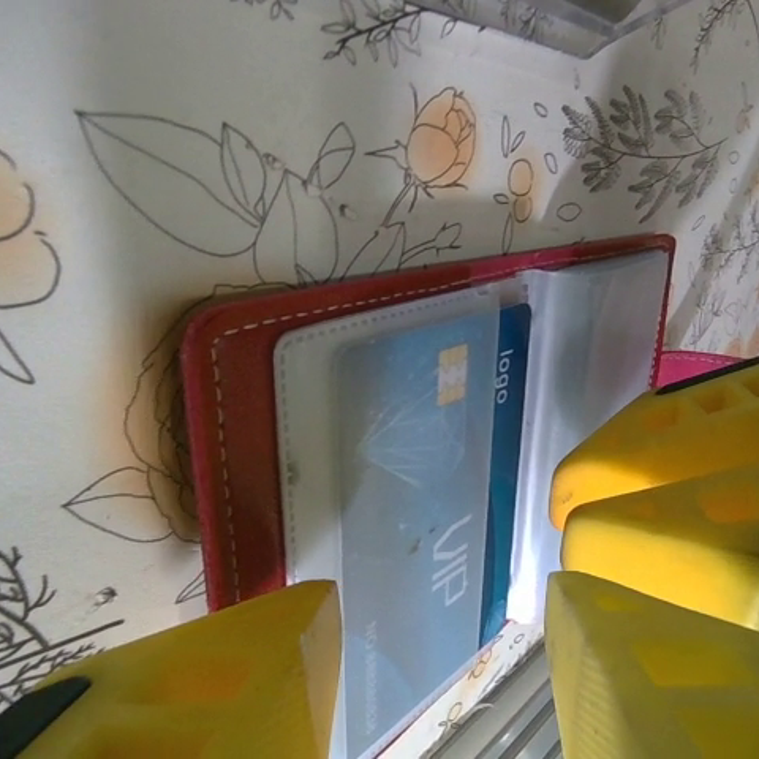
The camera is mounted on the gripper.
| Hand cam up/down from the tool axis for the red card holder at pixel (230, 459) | up |
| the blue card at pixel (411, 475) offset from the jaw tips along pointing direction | 0.026 m |
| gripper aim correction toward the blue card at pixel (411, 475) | 0.006 m left, 0.006 m up |
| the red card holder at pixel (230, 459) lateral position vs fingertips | 0.029 m left |
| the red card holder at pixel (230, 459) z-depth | 0.084 m |
